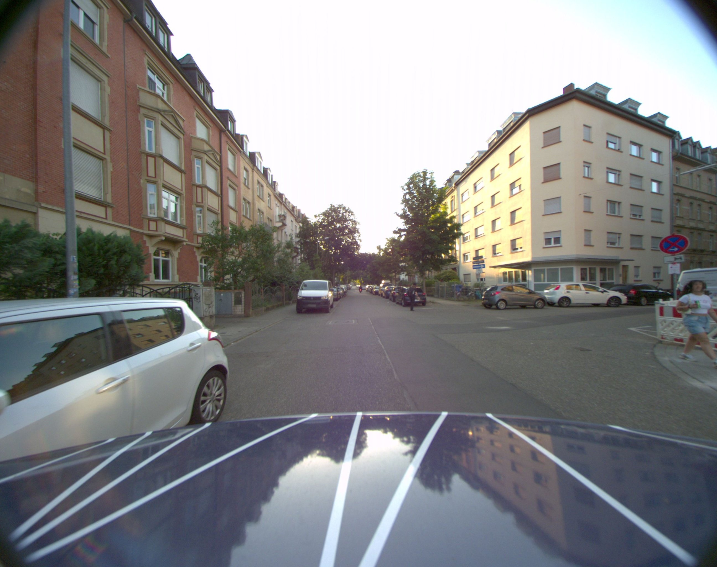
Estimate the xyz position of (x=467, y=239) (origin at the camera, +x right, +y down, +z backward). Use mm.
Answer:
(15912, -6830, -37230)

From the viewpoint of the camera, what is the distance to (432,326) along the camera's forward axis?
9.70m

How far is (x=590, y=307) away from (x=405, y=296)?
459 inches

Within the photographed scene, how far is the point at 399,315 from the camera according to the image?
13512mm

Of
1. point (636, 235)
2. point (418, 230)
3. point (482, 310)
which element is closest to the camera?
point (482, 310)

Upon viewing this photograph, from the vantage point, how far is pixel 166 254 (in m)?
15.9

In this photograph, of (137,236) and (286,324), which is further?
(137,236)

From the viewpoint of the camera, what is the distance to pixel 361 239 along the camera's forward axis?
39729 mm

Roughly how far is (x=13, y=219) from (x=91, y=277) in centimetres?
731

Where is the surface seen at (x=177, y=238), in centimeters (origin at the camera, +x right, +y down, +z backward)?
(-1108, -288, -1533)

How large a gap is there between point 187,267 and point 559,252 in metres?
28.5

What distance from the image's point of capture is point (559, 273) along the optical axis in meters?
20.8

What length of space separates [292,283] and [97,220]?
13.6 meters

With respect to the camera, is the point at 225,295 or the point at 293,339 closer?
the point at 293,339

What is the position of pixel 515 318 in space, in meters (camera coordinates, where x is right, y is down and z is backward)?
(7.03, 1.46, -11.39)

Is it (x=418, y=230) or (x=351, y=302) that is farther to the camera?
(x=351, y=302)

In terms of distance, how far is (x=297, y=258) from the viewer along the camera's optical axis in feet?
169

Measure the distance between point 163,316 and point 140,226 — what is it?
48.4ft

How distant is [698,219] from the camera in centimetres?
2862

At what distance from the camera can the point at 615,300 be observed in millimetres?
14672

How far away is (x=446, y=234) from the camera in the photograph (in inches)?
804

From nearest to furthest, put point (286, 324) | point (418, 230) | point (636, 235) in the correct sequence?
1. point (286, 324)
2. point (418, 230)
3. point (636, 235)

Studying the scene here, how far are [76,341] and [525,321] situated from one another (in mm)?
12714
